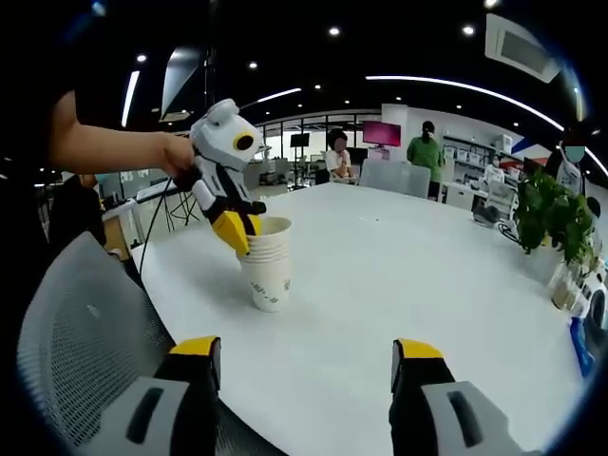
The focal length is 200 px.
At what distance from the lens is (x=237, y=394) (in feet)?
0.493

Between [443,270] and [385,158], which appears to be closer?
[443,270]

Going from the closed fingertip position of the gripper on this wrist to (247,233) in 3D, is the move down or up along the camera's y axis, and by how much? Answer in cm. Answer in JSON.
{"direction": "up", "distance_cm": 6.9}

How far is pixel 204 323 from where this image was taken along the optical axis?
0.777 feet

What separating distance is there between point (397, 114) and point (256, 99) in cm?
351.9

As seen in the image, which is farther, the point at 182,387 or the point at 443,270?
the point at 443,270

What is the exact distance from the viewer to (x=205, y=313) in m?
0.255

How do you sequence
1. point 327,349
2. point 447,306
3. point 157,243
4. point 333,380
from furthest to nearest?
point 157,243 > point 447,306 > point 327,349 > point 333,380

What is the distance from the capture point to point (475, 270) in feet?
1.089

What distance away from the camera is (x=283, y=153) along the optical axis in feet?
17.435

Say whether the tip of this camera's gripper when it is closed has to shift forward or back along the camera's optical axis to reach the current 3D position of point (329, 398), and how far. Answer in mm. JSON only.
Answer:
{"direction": "forward", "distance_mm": 23}

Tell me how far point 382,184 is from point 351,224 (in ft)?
2.342

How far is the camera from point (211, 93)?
1.834 feet

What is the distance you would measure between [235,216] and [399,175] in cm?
112.4

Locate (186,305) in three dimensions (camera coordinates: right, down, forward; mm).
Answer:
(-186, 95, 265)

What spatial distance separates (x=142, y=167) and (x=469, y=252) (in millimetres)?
739

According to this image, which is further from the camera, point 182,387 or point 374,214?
point 374,214

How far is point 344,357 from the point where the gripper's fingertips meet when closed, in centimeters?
10.4

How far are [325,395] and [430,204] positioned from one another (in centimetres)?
100.6

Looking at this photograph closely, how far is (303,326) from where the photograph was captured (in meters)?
0.242

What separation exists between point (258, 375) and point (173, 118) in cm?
604.9

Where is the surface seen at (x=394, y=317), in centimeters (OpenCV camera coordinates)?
(12.5, 10.1, 24.6)

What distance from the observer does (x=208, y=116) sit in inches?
7.73

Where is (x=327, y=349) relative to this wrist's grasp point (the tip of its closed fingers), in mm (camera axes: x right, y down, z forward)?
(14, 66, 81)

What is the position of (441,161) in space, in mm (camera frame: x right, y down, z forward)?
(1622, -988, 1829)

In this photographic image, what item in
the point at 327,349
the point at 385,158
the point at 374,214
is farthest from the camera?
the point at 385,158

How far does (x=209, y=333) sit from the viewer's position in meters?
0.221
